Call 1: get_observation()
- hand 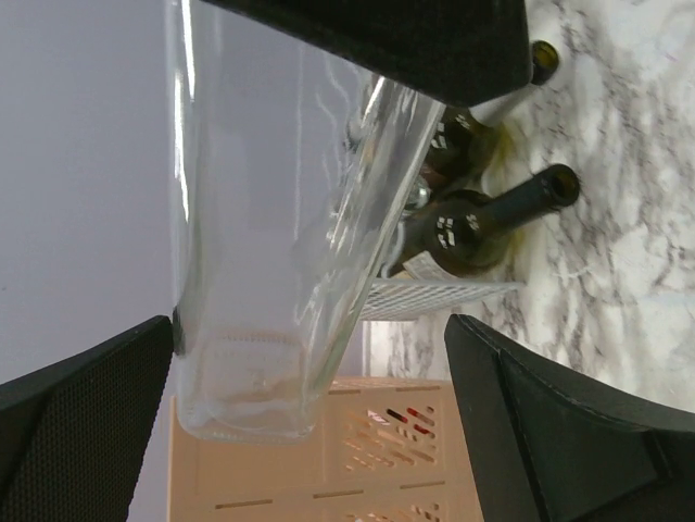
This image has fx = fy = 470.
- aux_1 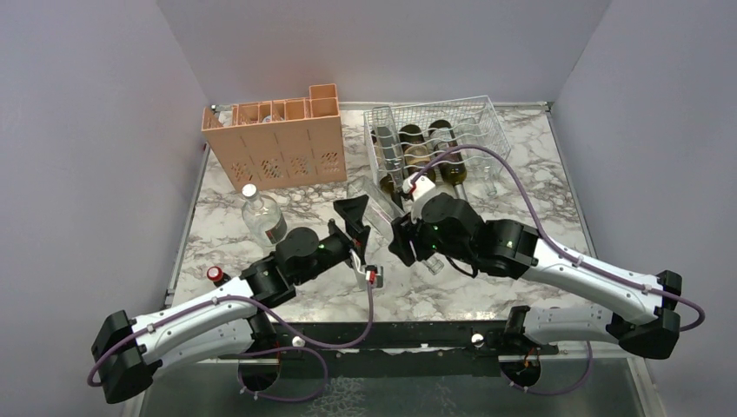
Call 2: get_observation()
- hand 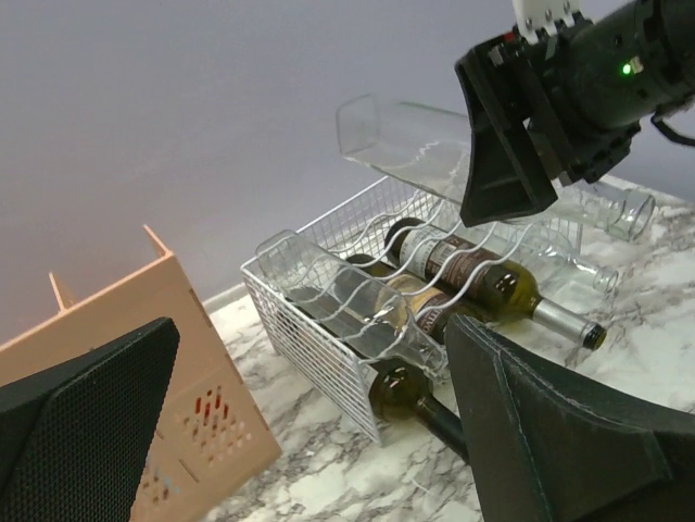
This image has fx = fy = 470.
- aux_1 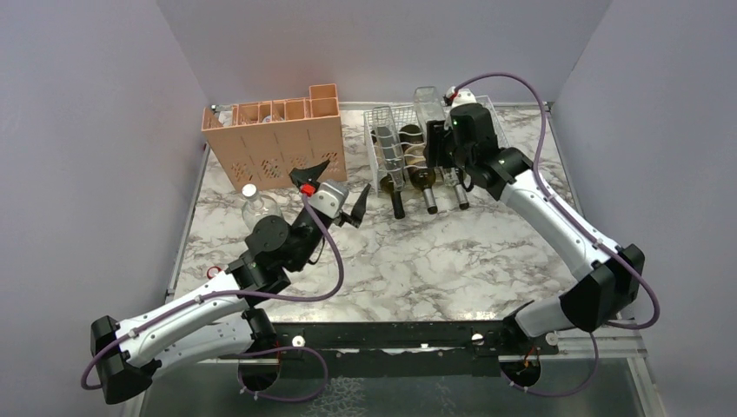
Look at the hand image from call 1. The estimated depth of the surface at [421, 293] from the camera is three hundred ninety-nine millimetres.
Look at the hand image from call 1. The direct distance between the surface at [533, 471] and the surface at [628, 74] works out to three hundred ten millimetres.
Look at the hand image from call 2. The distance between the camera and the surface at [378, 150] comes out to four hundred four millimetres.
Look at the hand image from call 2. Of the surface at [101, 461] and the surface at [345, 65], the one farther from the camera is the surface at [345, 65].
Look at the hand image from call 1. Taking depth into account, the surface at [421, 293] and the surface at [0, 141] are five hundred eighty-six millimetres apart.
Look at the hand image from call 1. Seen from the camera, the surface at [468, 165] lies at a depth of four hundred eight millimetres.
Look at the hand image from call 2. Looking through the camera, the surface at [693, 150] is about six hundred ninety-six millimetres away.
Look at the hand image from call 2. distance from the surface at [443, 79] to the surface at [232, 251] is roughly four hundred forty-eight millimetres
